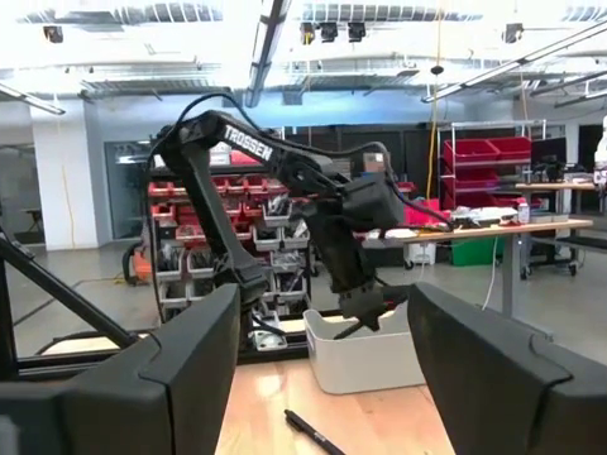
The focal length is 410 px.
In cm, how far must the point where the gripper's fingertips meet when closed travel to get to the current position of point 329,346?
45.6

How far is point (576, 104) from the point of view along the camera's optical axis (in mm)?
5494

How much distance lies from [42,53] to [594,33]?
5.922 metres

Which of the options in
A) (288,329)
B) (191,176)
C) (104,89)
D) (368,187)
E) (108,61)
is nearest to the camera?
(368,187)

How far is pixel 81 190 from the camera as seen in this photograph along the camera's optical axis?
5.203m

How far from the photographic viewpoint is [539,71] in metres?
5.399

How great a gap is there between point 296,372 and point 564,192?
4.193m

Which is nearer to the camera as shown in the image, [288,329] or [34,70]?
[288,329]

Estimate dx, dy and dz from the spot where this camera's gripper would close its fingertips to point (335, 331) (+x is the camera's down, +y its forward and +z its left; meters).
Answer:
(0.147, 0.542, -0.045)

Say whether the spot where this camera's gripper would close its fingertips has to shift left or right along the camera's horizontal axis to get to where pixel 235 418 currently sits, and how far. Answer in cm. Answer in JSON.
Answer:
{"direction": "left", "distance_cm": 9.1}

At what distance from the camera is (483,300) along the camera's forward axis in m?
3.362

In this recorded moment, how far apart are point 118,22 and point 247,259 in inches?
152.73

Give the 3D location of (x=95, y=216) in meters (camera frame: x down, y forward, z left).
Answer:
(-0.141, 5.253, 2.755)

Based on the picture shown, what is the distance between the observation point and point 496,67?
526.1cm

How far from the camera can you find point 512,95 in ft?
18.330

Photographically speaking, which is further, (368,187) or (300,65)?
(300,65)

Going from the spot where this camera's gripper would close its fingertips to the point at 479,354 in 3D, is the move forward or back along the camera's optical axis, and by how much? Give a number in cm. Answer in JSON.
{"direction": "back", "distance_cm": 3.5}

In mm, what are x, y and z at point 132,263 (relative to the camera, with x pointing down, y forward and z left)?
(373, 4129, 1774)

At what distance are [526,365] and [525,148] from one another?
4.846 metres

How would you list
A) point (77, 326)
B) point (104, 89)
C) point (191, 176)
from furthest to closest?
point (104, 89) > point (77, 326) > point (191, 176)

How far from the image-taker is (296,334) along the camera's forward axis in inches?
28.17

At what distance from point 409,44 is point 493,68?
1.235 metres

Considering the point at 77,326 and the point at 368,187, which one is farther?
the point at 77,326

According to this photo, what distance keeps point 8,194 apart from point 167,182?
4.135 metres

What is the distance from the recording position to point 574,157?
5237 millimetres

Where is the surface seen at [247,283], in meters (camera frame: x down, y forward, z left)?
(0.089, 0.640, 0.089)

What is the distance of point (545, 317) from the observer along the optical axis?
10.354ft
